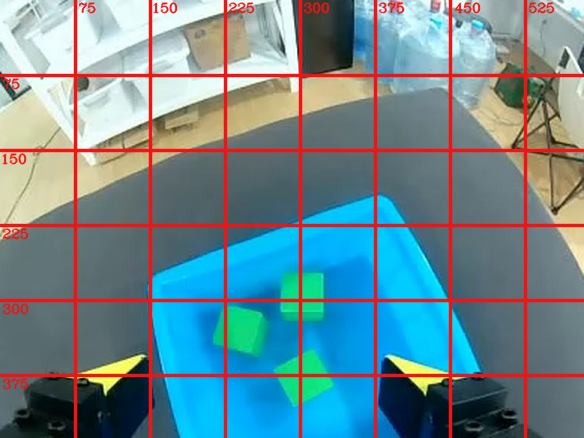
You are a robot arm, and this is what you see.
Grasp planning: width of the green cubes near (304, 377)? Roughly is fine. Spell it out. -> three centimetres
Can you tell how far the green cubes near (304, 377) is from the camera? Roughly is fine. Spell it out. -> nineteen centimetres
